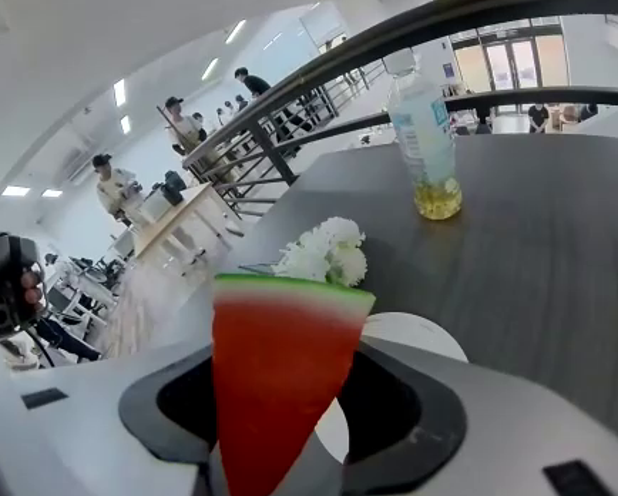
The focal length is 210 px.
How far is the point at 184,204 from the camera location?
149.8 cm

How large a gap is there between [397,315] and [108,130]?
714.6 cm

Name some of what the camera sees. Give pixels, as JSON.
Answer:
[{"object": "watermelon", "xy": [279, 374]}]

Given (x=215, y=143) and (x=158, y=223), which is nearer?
(x=215, y=143)

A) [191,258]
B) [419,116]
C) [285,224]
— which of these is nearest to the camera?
[419,116]

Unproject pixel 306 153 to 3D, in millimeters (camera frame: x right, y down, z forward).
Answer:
(-18, -1361, 2923)

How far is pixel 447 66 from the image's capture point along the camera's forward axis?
4.411m

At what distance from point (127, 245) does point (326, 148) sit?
21.489ft

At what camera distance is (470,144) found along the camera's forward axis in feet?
1.100

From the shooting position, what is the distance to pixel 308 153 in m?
2.919

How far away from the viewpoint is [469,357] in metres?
0.163

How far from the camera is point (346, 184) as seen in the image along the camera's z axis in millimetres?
466

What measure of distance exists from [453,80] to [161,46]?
7219 mm

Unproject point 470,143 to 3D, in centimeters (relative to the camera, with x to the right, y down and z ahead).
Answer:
(31.5, -19.4, 33.8)

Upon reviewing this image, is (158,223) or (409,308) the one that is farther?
(158,223)

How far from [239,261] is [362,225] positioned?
0.929 ft

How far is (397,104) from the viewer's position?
184mm

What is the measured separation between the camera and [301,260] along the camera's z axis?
0.863 ft
